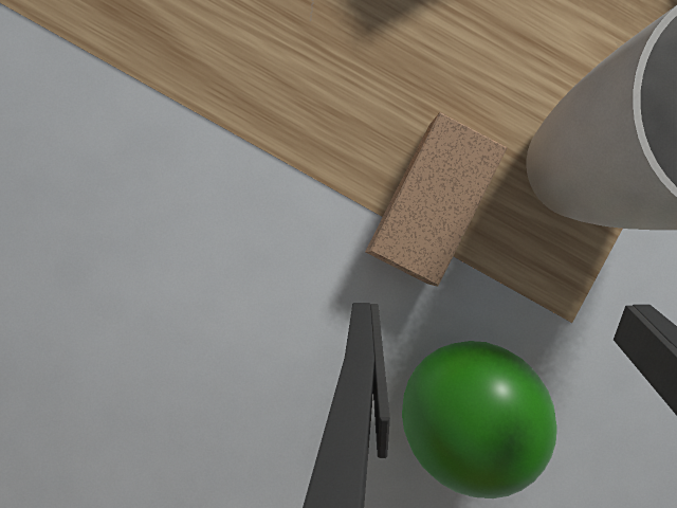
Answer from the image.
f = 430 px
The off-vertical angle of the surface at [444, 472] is 38°.
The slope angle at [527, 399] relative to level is 36°.
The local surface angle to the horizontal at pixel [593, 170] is 87°.
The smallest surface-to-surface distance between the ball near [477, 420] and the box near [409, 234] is 0.9 inches.
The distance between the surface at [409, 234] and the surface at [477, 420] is 2.9 inches.
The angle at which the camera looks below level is 88°.
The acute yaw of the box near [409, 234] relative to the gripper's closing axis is 63°.
